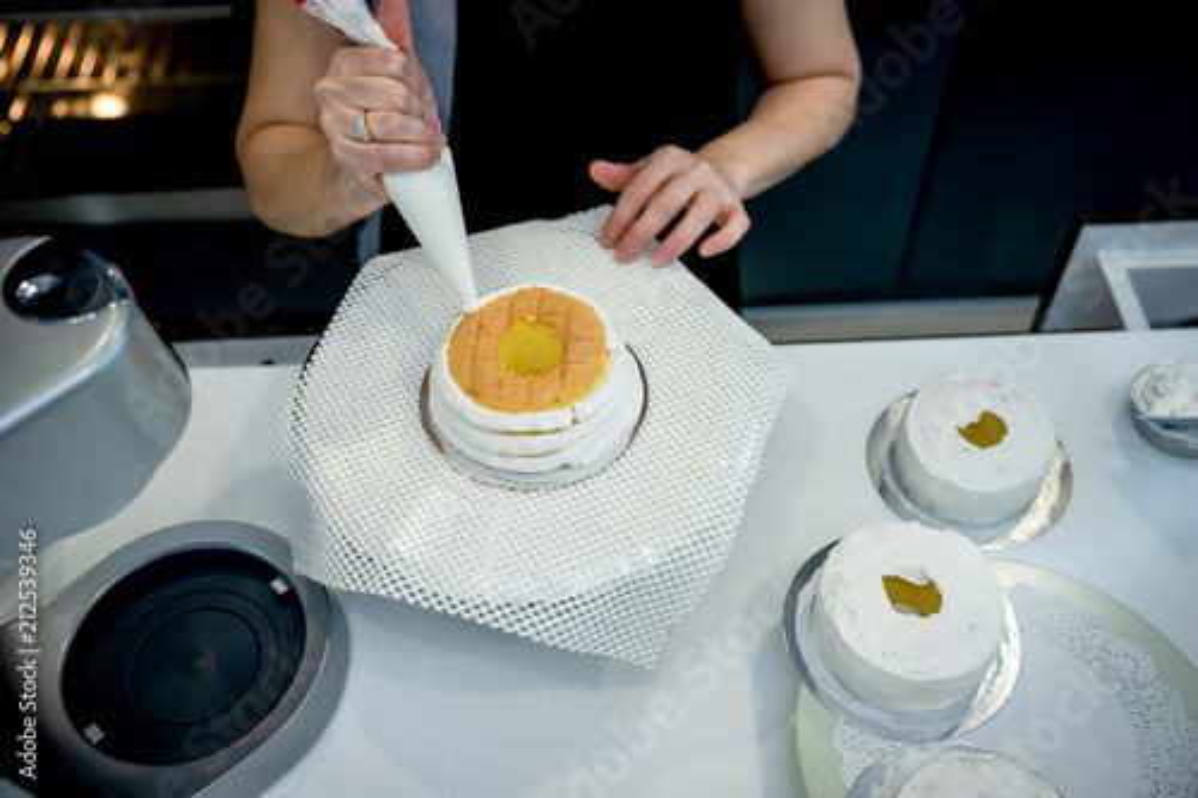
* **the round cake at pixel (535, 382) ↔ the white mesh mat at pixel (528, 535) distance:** 10.1 centimeters.
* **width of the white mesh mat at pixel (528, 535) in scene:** 31.3 centimeters.
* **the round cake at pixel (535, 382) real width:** 13.9 centimeters.
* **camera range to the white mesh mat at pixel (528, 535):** 78.9 centimeters.
